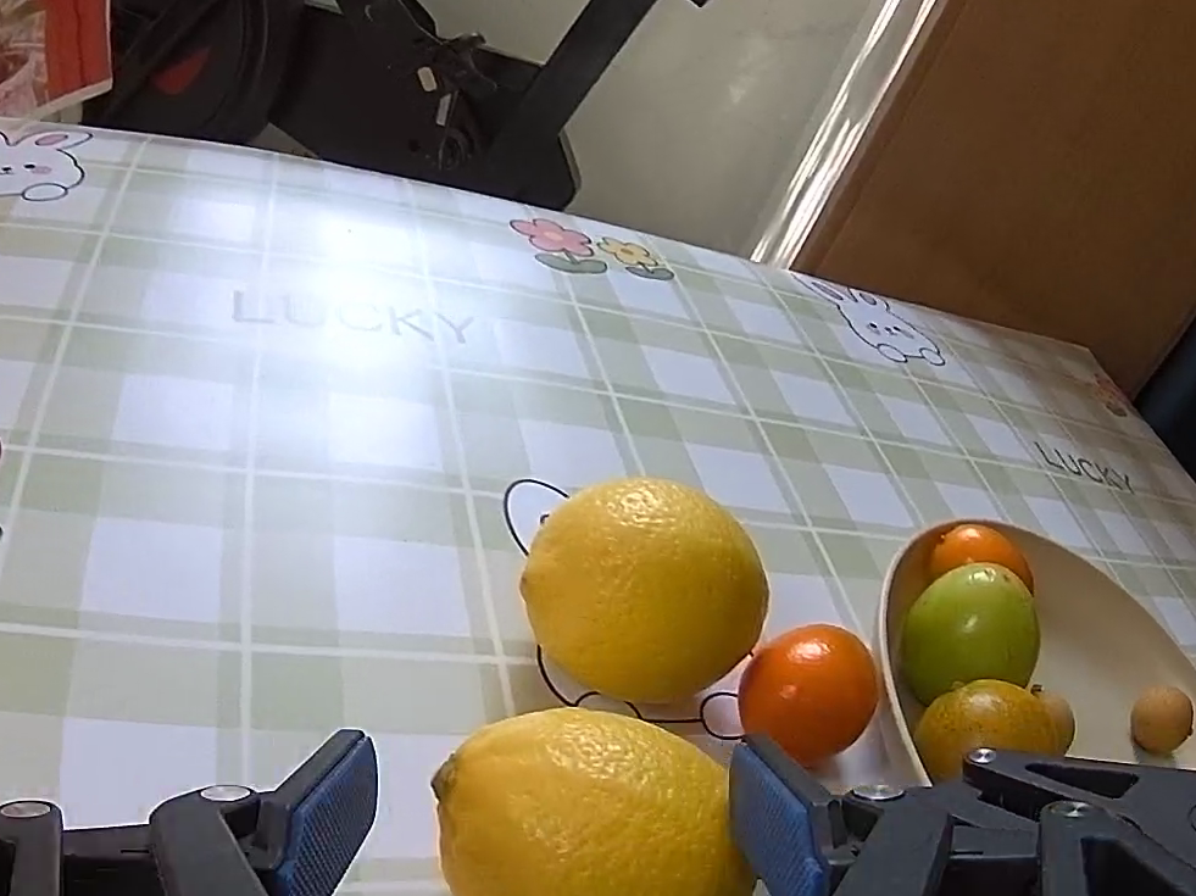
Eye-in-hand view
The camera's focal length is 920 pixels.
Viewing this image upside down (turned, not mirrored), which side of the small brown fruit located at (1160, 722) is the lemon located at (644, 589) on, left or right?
Right.
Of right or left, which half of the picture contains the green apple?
Right.
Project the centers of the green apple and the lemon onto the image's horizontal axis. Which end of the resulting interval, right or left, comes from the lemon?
Left.
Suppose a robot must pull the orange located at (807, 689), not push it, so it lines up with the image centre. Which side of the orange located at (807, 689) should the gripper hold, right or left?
Left.
